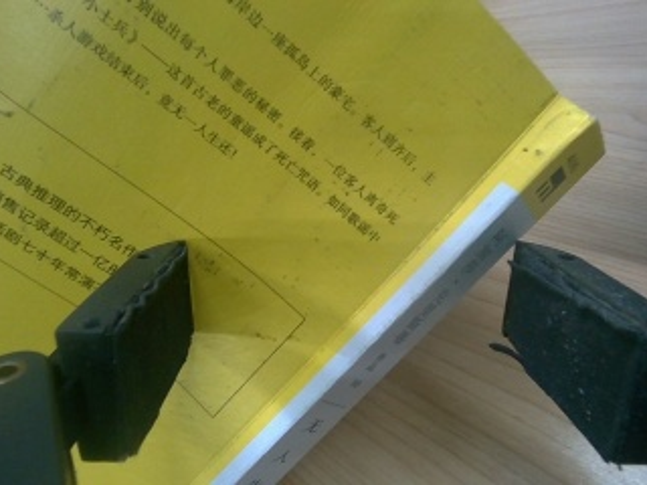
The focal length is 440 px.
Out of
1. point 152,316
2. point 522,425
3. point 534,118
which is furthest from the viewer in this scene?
point 522,425

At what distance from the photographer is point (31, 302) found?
0.100 meters

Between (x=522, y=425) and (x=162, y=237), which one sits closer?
(x=162, y=237)

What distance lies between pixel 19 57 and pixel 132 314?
63 millimetres

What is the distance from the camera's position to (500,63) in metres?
0.081

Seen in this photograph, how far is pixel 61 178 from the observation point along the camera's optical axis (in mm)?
93

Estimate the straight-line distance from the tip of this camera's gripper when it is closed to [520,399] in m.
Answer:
0.074

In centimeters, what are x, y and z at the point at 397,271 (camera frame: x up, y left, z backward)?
(-0.7, -1.6, -9.9)

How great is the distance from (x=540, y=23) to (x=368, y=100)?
26.0cm

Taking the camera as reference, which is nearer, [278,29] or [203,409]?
[278,29]

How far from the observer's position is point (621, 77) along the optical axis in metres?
0.214

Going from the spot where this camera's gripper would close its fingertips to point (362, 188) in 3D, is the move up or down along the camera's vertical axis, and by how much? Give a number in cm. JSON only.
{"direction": "up", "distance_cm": 1.8}

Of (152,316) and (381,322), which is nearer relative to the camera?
(152,316)

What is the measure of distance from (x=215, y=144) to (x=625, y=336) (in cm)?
8.1

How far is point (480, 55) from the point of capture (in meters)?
0.081

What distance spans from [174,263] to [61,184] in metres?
0.037

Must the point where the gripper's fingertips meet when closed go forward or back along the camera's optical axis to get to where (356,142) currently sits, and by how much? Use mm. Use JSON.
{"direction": "back", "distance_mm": 26}

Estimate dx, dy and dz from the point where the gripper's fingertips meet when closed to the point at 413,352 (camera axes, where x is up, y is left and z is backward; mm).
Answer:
(-34, -28, -50)

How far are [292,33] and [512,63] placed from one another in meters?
0.041

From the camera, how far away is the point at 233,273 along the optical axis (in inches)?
4.04

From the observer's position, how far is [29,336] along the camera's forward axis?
3.75 inches

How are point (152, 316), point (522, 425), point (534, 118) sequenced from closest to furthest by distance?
1. point (152, 316)
2. point (534, 118)
3. point (522, 425)

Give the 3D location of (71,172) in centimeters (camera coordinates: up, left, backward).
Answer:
(1.5, 5.5, -9.3)

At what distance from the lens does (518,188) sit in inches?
3.67

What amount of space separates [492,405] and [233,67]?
123mm

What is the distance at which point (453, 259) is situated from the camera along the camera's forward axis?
97 millimetres

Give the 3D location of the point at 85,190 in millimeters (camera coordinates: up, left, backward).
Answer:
(11, 52, -95)
